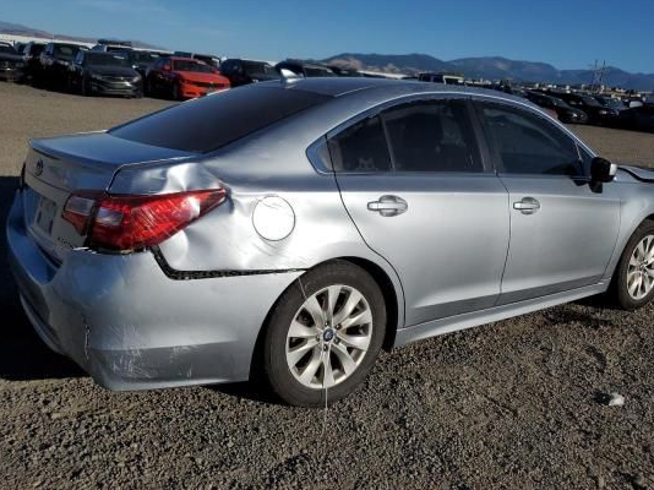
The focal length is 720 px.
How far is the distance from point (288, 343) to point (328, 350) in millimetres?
241

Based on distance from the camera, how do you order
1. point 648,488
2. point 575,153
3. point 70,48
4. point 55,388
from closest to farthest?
point 648,488 < point 55,388 < point 575,153 < point 70,48

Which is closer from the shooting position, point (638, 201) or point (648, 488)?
point (648, 488)

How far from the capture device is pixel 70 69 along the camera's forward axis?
26733 mm

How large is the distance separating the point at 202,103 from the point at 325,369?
5.76 feet

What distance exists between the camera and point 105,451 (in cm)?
300

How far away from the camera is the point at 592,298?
5.31 metres

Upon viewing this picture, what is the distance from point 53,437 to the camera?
307 centimetres

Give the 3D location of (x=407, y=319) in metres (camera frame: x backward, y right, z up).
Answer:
(-3.68, 0.41, -0.38)

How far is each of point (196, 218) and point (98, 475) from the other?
1.08m

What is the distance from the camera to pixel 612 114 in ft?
116

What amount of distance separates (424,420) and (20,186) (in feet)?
8.13

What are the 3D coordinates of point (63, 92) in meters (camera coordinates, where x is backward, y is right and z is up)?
(-26.85, -9.76, 5.64)

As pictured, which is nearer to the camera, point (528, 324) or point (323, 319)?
point (323, 319)

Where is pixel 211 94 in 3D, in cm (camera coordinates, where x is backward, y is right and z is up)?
(-437, -70, 91)

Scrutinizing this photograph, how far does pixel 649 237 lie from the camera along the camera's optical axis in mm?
5145

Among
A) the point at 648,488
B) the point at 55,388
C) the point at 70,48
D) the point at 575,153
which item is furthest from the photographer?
the point at 70,48

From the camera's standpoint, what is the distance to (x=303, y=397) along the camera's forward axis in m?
3.38

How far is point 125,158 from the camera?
3.18 meters

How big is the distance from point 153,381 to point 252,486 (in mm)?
621

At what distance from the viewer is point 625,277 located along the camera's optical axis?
500 cm

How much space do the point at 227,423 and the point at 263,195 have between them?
1.05m

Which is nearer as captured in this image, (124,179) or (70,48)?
(124,179)
